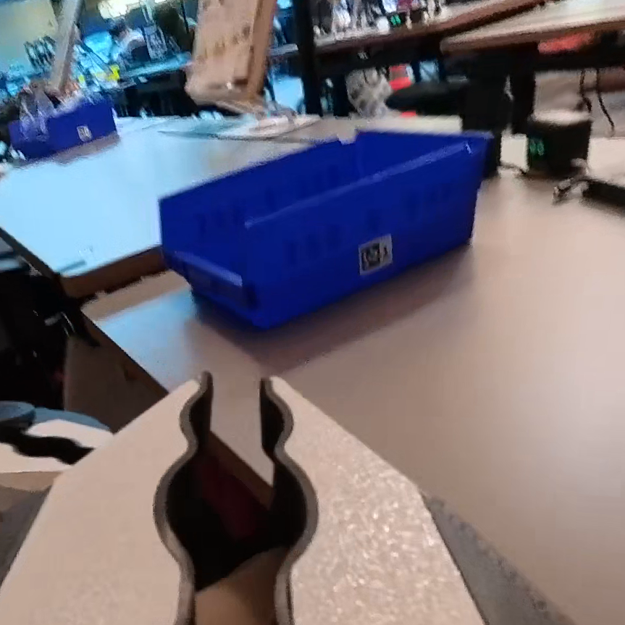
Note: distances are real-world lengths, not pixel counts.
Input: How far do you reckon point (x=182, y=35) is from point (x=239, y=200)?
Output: 534.8 cm
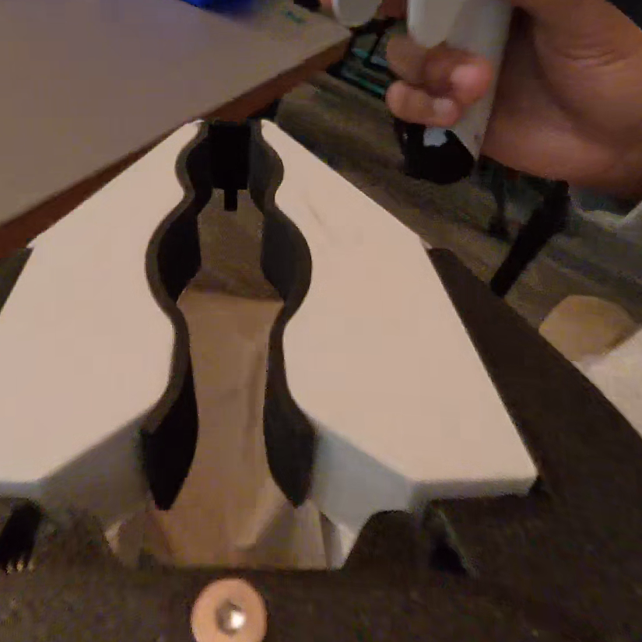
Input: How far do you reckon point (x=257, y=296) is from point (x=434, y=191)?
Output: 112.9 cm
